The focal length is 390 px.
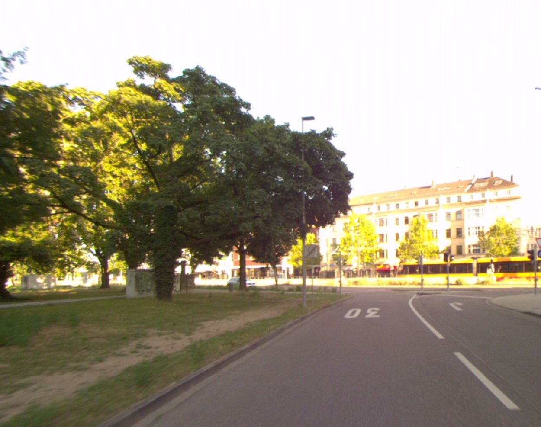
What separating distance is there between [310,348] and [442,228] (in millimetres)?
72593

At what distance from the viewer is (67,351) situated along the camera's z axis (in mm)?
9019

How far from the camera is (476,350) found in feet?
23.0

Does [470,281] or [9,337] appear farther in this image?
[470,281]

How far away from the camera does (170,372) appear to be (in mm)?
6760

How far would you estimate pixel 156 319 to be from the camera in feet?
46.6

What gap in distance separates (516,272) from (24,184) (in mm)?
51219

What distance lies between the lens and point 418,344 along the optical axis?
801cm

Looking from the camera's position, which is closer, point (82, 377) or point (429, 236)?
point (82, 377)

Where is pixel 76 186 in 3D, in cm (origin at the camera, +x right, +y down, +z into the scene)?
(-594, -70, 1516)

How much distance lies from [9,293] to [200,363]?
903 inches

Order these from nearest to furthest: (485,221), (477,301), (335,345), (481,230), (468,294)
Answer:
(335,345), (477,301), (468,294), (481,230), (485,221)

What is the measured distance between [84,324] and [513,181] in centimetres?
7969

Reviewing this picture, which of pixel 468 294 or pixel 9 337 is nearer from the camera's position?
pixel 9 337

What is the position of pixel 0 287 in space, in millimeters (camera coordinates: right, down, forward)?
(-14164, 4344, 25697)

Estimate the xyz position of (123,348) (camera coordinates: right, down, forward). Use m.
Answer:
(-3.04, 2.99, 9.27)

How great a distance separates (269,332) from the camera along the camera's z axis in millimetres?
10688

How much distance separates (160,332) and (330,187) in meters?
10.1

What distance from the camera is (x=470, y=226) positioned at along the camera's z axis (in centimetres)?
6810

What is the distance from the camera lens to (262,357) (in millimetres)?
7992

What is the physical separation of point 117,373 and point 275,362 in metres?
2.56

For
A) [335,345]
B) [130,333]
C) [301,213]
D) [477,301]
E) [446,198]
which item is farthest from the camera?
[446,198]

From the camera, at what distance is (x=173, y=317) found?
14684 millimetres
